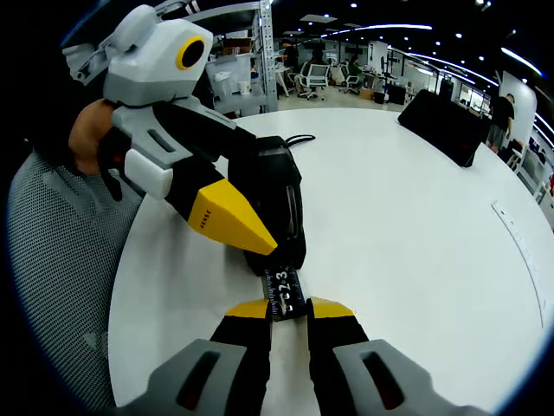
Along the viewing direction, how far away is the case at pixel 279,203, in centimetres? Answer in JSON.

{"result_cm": 10.9}

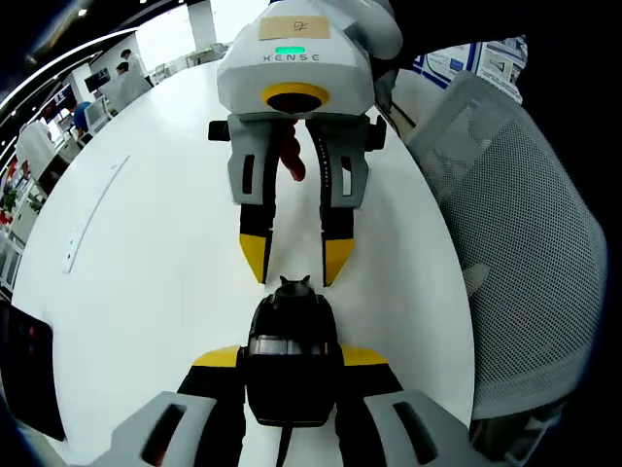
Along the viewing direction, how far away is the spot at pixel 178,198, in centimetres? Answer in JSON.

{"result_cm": 24.3}

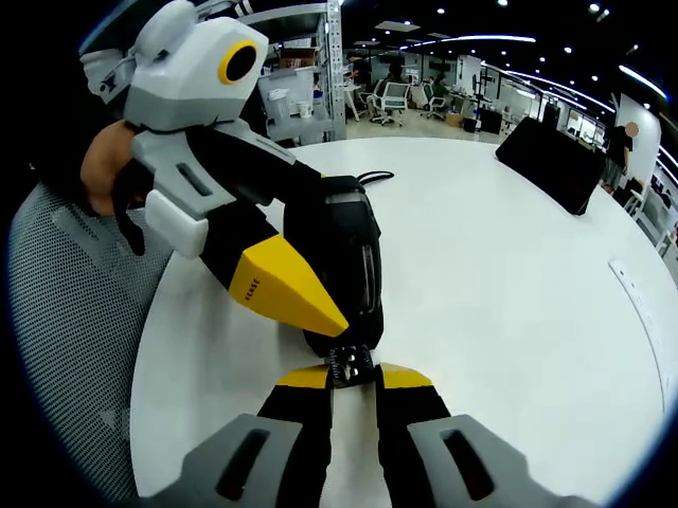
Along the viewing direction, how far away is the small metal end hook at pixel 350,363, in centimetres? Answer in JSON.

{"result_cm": 11.2}

